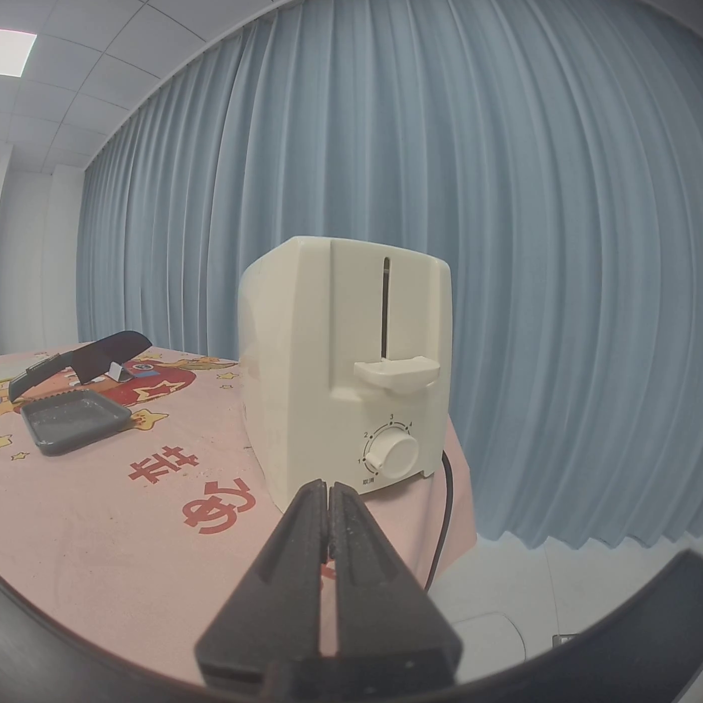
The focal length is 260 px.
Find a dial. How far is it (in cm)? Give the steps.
Location: (391, 454)
Endpoints: (382, 476), (407, 432)
Span in pixels = √((407 - 382)² + (476 - 432)²) = 51 px
Real span ≈ 2.9 cm
Distance = focal length · real span / span in pixels = 260 · 2.9 / 51 = 14.8 cm
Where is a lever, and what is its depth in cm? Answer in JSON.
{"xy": [395, 372], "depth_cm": 12.8}
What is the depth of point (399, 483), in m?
0.173
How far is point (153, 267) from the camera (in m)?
1.505
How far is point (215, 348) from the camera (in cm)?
125.2
